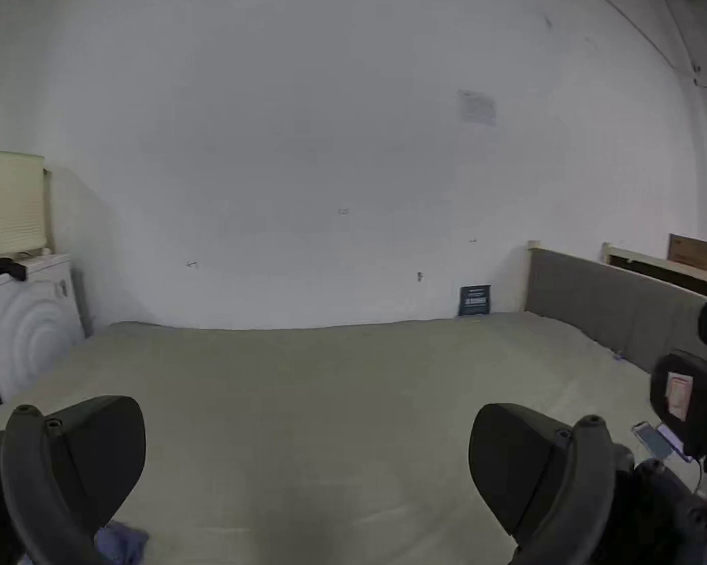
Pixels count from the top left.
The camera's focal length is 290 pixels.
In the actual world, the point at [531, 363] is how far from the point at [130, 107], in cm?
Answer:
About 185.4 cm, straight-line.
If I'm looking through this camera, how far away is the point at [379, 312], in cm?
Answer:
The camera is 126.1 cm from the point at [379, 312].
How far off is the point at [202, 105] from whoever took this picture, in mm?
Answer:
928 mm, roughly.
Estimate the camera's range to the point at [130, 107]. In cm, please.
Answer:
Estimated at 85.2 cm.
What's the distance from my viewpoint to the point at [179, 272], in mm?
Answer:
About 1074 mm.
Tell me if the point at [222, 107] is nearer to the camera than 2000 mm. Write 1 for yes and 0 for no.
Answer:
1
